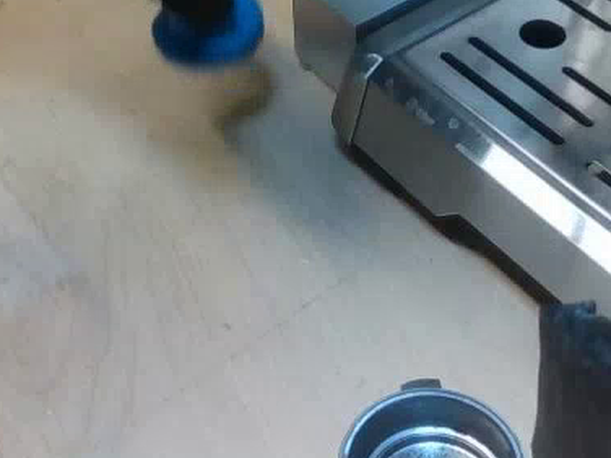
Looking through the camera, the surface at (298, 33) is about 49 centimetres away.
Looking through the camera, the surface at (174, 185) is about 45 centimetres away.
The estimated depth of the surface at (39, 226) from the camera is 44 centimetres.
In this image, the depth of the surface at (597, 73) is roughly 41 centimetres.
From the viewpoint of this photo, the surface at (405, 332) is 40 centimetres away.
